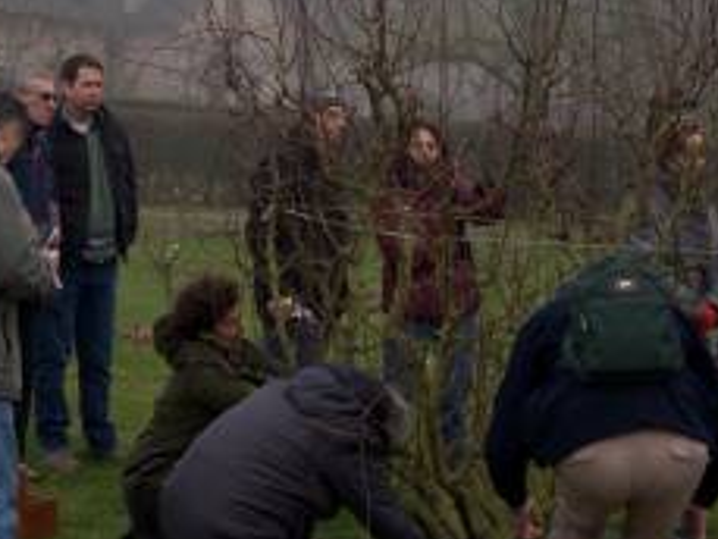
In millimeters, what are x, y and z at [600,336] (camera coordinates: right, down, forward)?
(685, 191, 5284)

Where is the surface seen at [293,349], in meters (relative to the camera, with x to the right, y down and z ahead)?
(-0.24, 0.29, 6.80)

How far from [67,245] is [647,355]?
13.0ft

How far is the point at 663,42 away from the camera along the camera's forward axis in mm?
6266

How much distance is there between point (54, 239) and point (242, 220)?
128 cm

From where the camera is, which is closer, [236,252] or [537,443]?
[537,443]

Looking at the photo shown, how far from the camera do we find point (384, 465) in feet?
20.5

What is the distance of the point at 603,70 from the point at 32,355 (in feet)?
10.9

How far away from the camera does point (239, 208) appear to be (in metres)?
8.00

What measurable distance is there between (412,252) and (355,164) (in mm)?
355

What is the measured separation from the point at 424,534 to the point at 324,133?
1525mm

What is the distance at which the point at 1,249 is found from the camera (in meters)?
5.88

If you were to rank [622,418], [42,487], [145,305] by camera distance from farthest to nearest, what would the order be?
[145,305] > [42,487] > [622,418]

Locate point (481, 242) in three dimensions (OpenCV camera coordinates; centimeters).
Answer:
(41, -9, 617)

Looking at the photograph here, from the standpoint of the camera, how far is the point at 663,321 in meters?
5.33

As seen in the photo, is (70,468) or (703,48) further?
(70,468)

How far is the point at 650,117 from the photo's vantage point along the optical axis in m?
6.20

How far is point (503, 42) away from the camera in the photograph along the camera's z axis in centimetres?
653

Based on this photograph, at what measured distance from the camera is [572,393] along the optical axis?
5.41 m

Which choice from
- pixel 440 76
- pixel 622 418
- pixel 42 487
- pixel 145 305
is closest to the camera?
pixel 622 418

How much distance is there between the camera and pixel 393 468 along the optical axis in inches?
257

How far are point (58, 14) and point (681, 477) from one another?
139 feet

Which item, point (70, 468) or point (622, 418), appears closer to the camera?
point (622, 418)
